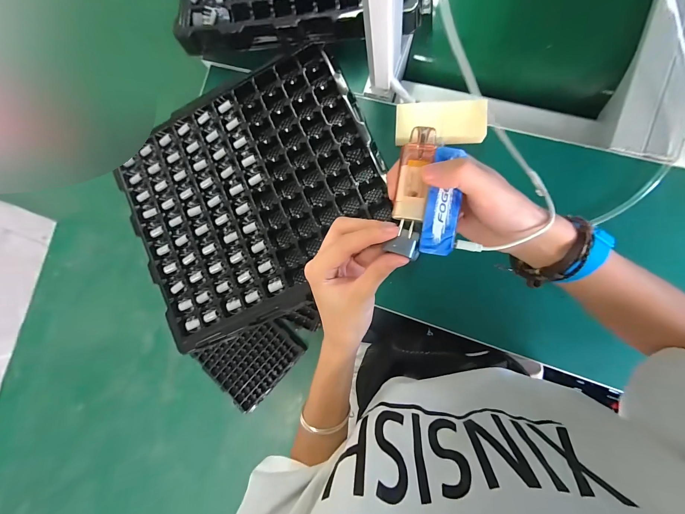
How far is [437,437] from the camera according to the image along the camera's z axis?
10.67 inches

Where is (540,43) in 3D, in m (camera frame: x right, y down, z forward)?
(0.317, -0.342, 0.468)

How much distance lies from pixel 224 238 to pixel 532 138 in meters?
0.466

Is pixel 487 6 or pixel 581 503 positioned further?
pixel 487 6

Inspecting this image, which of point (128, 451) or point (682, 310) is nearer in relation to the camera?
point (682, 310)

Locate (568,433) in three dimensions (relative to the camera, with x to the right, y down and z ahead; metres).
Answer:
(0.205, 0.160, 0.265)

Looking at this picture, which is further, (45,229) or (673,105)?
(45,229)

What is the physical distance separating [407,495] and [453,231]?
0.205 metres

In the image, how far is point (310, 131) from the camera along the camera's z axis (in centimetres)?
45.1

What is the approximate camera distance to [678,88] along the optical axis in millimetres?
368

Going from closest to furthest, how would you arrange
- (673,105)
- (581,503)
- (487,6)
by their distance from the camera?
(581,503) → (673,105) → (487,6)

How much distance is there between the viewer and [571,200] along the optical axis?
0.403 metres

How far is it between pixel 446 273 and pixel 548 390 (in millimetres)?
181

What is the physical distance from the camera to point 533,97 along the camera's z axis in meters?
0.510

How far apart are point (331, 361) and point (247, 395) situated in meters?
1.117

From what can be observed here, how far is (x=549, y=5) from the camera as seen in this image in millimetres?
439

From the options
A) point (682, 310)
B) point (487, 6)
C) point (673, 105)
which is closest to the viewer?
point (682, 310)

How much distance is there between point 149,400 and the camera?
1.352 m

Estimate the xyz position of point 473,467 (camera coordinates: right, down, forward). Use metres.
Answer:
(0.102, 0.164, 0.228)

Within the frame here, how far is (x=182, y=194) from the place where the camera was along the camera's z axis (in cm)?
46.3

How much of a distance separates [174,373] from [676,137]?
1.638m

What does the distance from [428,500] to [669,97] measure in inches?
21.48

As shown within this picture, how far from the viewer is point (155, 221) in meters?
0.474
